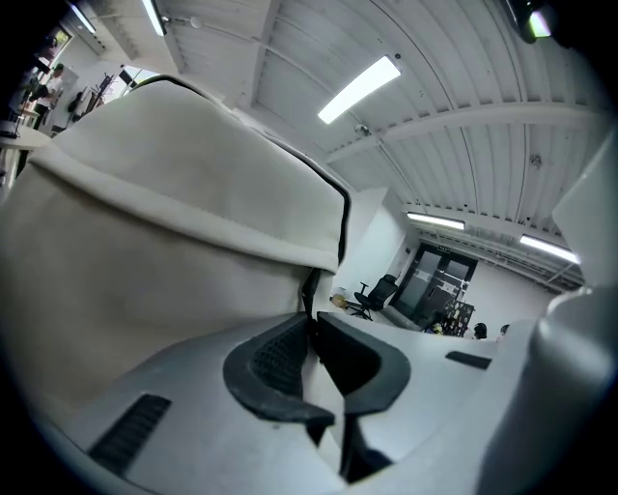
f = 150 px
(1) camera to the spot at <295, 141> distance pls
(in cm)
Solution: 268.8 centimetres.
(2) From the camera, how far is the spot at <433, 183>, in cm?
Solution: 195.7 centimetres.
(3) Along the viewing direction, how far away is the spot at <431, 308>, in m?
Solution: 3.206 metres.
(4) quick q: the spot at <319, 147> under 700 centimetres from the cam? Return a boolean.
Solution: True
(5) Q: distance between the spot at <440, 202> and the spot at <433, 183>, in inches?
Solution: 22.9 inches.
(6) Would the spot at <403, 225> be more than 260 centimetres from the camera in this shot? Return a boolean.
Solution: True
